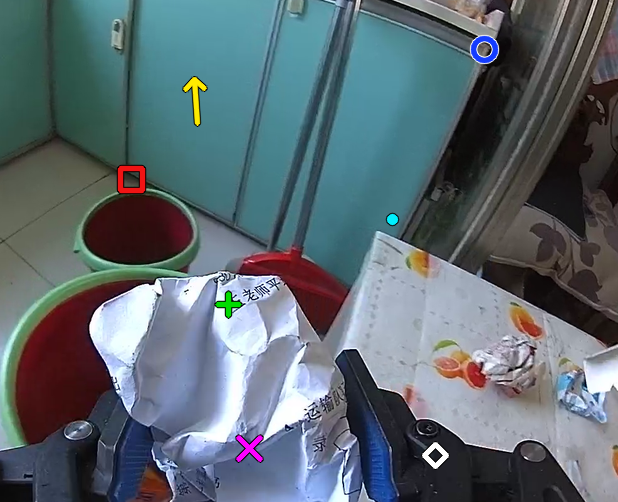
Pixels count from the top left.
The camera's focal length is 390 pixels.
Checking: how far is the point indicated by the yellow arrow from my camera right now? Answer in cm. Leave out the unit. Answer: 88.2
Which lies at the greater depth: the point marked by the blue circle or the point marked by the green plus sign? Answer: point marked by the blue circle
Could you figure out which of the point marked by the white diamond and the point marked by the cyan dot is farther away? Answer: point marked by the cyan dot
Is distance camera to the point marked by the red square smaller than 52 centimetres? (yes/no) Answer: no
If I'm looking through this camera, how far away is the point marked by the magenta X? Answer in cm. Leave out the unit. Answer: 7.3
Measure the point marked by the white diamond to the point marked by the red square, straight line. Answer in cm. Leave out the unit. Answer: 131.8
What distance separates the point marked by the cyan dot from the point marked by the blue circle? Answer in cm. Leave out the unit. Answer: 44.5
